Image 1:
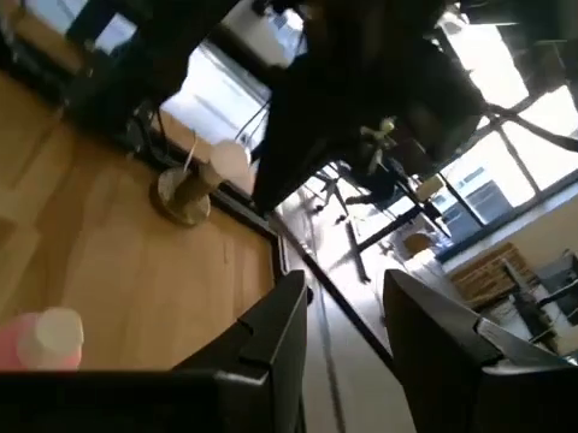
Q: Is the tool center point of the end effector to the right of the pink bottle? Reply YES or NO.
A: YES
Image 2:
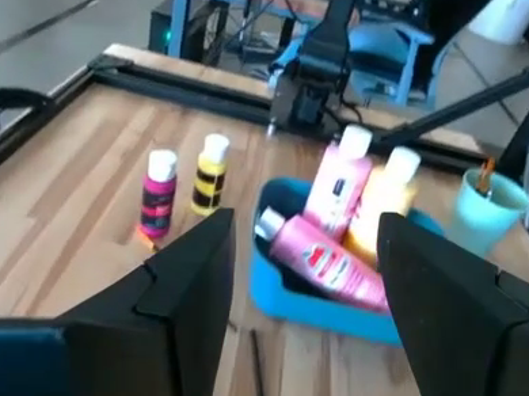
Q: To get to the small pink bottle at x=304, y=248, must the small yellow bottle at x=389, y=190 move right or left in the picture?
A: left
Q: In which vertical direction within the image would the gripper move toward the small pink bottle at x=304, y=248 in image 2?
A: down
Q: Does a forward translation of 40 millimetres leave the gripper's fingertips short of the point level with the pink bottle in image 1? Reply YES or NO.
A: YES
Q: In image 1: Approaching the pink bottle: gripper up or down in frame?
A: down
